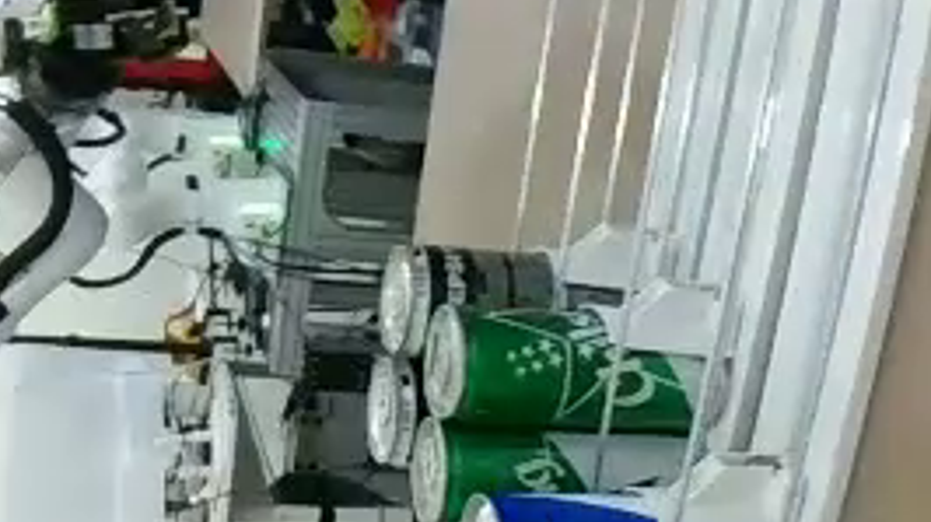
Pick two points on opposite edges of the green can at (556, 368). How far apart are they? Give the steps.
True size ≈ 13.0 cm
Edge pixels: (424, 362), (704, 375)
Apparent size = √((704 - 424)² + (375 - 362)²) = 280 px
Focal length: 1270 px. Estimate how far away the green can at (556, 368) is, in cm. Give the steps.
Distance = focal length · true size / apparent size = 1270 · 13.0 / 280 = 59.0 cm
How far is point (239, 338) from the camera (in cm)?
299.9
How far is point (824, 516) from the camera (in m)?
0.507
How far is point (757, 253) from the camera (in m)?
0.563
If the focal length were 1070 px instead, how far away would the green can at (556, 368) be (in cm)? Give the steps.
Distance = focal length · true size / apparent size = 1070 · 13.0 / 280 = 49.7 cm
